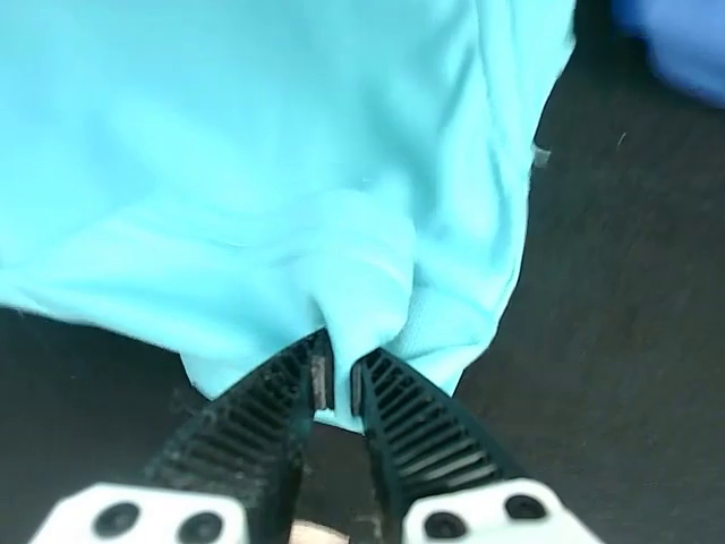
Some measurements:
From the camera, how far is pixel column 158, row 175?
A. 173 millimeters
B. 246 millimeters
A
What's the depth of pixel column 241, row 200 in this frame?
A. 174 millimeters
B. 87 millimeters
C. 44 millimeters
D. 22 millimeters
A
At what distance from the camera does pixel column 73, row 52 appear?
A. 166 millimeters
B. 262 millimeters
C. 105 millimeters
D. 414 millimeters
A
distance camera pixel column 188, row 150
A. 119 millimeters
B. 173 millimeters
B
camera-to-pixel column 622, row 42 minus camera-to-pixel column 402, row 487?
A. 41 millimeters
B. 80 millimeters
B
Work out how far pixel column 622, row 42 is from pixel column 158, row 175.
A. 658 millimeters
B. 1341 millimeters
C. 323 millimeters
D. 159 millimeters
D
How far into the scene is pixel column 641, row 47, counting from the camera?
A. 166 millimeters
B. 296 millimeters
C. 93 millimeters
D. 52 millimeters
A
How far apart, point to point, are pixel column 641, row 47 and pixel column 241, row 200?
A. 64 millimeters
B. 307 millimeters
C. 672 millimeters
D. 141 millimeters
D
